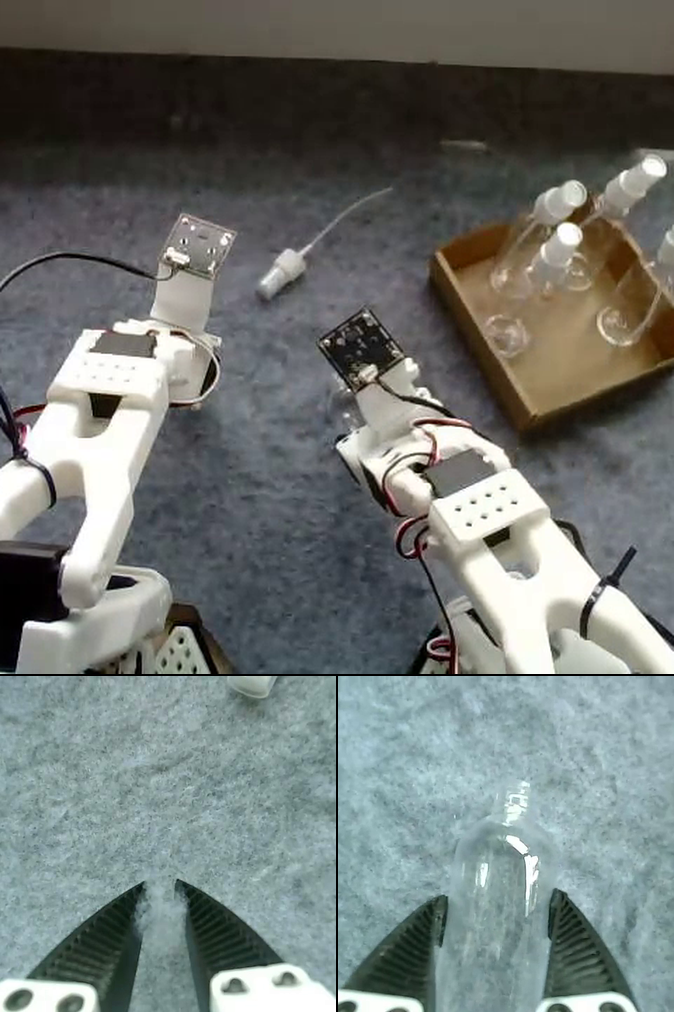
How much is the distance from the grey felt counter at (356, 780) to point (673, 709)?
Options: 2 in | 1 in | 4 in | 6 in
6 in
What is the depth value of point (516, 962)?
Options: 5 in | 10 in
5 in
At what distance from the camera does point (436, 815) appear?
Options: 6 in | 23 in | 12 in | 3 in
6 in
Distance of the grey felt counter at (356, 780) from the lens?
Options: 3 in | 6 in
6 in
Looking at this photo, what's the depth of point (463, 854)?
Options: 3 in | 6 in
6 in
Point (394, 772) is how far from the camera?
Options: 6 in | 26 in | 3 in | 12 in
6 in
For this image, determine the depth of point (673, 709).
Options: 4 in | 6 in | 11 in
6 in
